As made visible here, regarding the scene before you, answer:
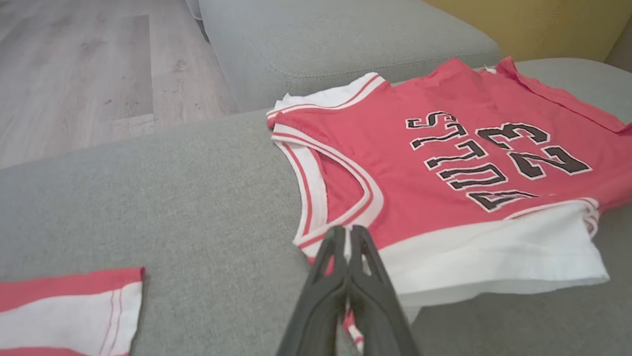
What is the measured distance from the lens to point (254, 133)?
0.35 meters

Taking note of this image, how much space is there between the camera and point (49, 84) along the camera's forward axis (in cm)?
131.3

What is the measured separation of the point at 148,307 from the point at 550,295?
26.8 centimetres

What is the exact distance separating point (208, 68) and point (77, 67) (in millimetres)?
559

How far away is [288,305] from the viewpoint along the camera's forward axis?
0.637 ft

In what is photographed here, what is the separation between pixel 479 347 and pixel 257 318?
0.452ft

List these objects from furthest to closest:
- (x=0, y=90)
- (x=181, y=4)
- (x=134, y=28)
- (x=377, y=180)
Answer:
(x=181, y=4) → (x=134, y=28) → (x=0, y=90) → (x=377, y=180)

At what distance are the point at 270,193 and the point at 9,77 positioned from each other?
169.7 cm

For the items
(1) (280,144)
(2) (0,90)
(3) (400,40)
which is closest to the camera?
(1) (280,144)

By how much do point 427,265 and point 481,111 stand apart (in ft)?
0.95

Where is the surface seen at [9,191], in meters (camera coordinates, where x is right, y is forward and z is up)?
(-0.286, 0.306, -0.013)

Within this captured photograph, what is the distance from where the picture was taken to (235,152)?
32.2 cm

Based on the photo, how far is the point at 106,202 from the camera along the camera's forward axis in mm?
277

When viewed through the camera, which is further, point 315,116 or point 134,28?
point 134,28

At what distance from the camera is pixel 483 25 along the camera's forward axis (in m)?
0.79

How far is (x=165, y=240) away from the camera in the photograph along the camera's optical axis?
9.38 inches

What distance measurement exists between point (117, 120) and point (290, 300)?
113.9 cm

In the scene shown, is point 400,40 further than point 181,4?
No

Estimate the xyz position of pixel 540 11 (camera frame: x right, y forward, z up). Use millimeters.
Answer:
(486, 656, 363)

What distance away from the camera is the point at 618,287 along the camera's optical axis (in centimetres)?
19.6

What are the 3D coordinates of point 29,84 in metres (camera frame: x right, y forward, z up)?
(-1.121, 1.319, 0.365)

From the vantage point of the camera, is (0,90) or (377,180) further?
(0,90)

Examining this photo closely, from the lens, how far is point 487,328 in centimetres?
17.9
